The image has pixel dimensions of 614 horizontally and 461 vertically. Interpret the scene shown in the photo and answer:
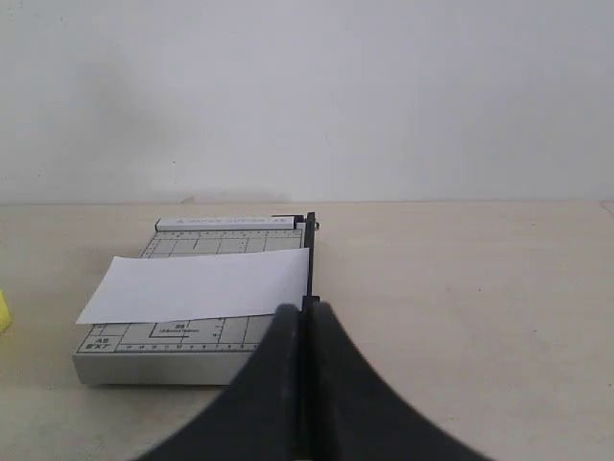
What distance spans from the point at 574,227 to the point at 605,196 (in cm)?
12.2

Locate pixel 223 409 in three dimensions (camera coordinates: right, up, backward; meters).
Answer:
(-0.012, -0.030, -0.072)

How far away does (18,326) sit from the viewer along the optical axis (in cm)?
47.5

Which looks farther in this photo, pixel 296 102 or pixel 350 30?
pixel 296 102

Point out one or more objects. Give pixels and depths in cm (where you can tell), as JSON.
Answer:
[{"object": "cube", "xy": [3, 311]}, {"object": "blade", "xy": [309, 254], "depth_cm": 50.3}, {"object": "paper", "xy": [197, 284], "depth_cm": 46.1}]

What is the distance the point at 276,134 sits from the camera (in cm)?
67.1

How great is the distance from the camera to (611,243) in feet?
1.90

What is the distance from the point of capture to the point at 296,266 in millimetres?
482

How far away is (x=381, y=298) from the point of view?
1.616ft

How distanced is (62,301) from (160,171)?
257 millimetres

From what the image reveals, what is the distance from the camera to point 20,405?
382 millimetres

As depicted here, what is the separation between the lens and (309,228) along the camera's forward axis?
55.5 cm

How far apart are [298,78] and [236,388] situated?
0.59m

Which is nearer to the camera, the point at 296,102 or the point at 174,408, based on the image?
the point at 174,408

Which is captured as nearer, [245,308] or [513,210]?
[245,308]

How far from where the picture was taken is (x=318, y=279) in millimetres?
531

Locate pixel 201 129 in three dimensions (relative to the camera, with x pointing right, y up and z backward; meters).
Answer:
(-0.147, 0.114, -0.673)

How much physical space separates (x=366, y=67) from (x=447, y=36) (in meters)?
0.10
